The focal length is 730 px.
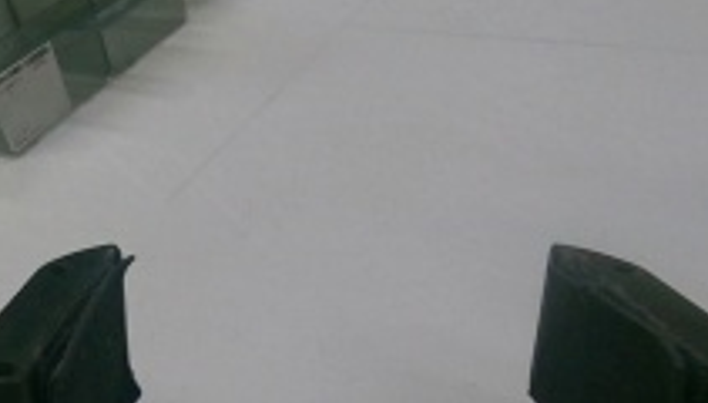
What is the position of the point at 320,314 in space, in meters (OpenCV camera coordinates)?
(-0.009, 0.030, 0.190)

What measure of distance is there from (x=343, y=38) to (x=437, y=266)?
151mm

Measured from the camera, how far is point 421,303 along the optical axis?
0.627 feet

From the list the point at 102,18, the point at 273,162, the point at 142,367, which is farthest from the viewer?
the point at 102,18

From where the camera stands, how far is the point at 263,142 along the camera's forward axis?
0.857 ft

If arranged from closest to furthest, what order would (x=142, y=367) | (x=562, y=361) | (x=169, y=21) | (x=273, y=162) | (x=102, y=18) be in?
(x=562, y=361) < (x=142, y=367) < (x=273, y=162) < (x=102, y=18) < (x=169, y=21)

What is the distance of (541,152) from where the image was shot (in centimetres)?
24.3

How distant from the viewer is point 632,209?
0.708 ft

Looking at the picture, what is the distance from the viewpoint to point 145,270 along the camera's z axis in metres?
0.209

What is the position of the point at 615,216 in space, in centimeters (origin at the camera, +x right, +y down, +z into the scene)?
(7.3, 0.5, 21.4)

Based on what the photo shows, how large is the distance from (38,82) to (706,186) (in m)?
0.228

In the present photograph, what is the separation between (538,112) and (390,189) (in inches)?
2.57

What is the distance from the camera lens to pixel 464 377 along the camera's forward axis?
171 millimetres

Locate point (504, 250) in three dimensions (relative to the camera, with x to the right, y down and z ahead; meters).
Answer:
(0.041, 0.014, 0.206)

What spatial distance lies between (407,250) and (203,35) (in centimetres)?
18.2

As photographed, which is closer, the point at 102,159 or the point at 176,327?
the point at 176,327

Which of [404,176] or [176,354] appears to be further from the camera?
[404,176]

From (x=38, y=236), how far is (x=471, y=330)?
0.458ft

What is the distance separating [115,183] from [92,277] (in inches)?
6.67

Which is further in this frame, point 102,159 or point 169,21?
point 169,21

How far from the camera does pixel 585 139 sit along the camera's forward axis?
0.809 ft

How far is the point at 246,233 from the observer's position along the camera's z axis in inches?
8.64

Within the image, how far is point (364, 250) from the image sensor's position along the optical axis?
0.689 feet
